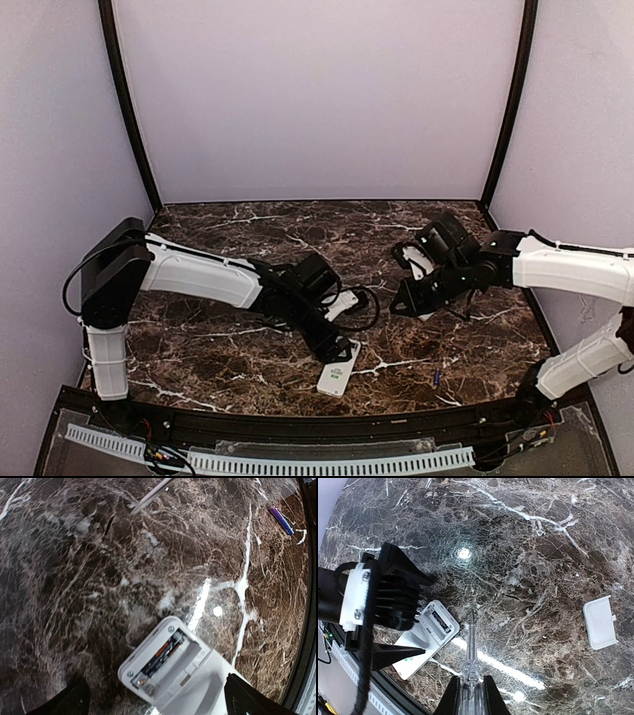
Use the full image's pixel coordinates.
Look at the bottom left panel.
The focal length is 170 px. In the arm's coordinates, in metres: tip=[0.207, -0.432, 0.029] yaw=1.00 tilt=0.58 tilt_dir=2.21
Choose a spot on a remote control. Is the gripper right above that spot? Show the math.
Remote control: at (173, 675)
Spot straight below the gripper: (157, 686)
Gap right in the picture ~ 0.010 m
Gap up in the picture ~ 0.006 m
Picture right, in the arm's axes = (cos(yaw), sin(yaw)) = (cos(1.00), sin(1.00)) = (0.540, 0.841)
Picture up, in the arm's axes = (-sin(yaw), cos(yaw)) = (-0.841, 0.540)
Move = gap right * picture right + gap up * picture up = 0.010 * (0.540, 0.841) + 0.006 * (-0.841, 0.540) = (0.000, 0.012) m
New position = tip + move = (0.207, -0.432) + (0.000, 0.012) = (0.207, -0.420) m
Distance to move = sqrt(0.000**2 + 0.012**2) = 0.012 m
Lined up (within 0.02 m)? 0.012 < 0.02, so yes
